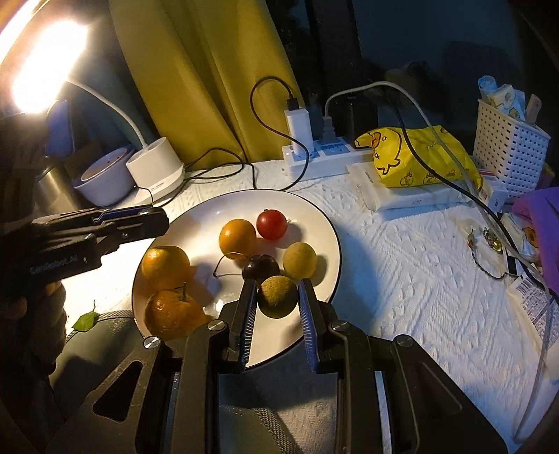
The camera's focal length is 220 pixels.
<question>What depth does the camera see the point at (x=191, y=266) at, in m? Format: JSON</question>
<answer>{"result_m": 0.194}</answer>
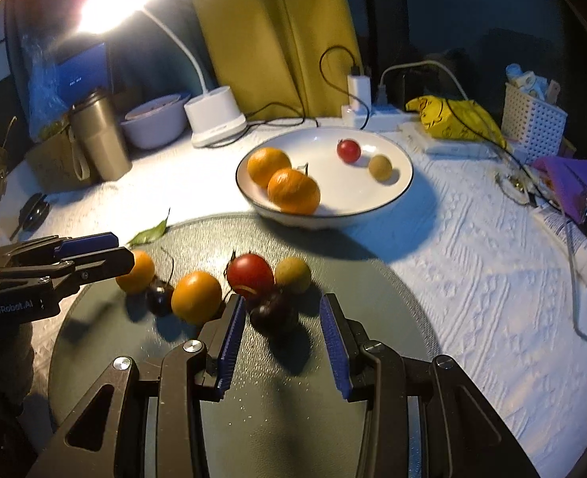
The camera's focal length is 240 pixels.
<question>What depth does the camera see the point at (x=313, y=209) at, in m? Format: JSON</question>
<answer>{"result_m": 0.192}</answer>
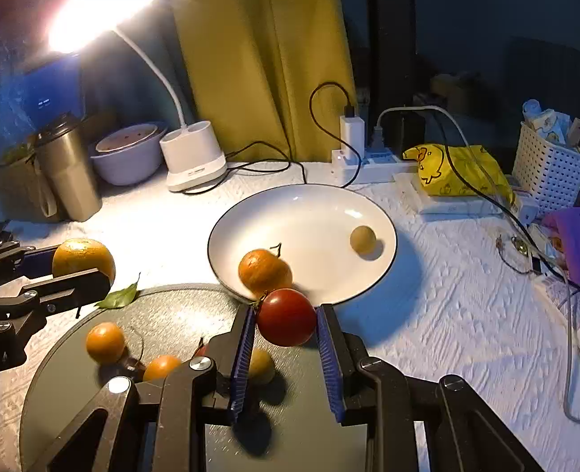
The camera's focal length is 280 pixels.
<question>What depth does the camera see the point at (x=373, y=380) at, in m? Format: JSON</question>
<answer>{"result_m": 0.069}</answer>
